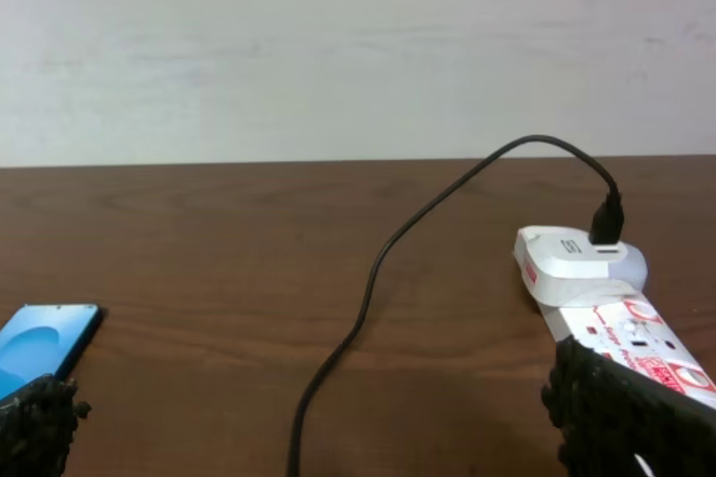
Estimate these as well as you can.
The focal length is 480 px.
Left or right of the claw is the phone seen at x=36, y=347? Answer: left
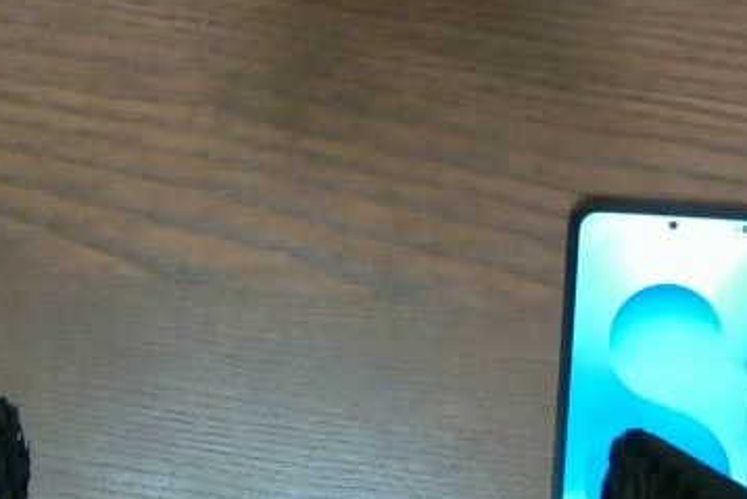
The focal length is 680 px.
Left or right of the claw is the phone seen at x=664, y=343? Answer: right
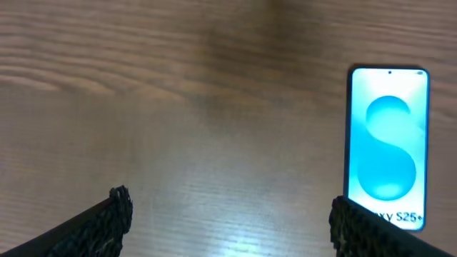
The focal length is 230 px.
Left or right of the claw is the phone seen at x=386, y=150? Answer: right
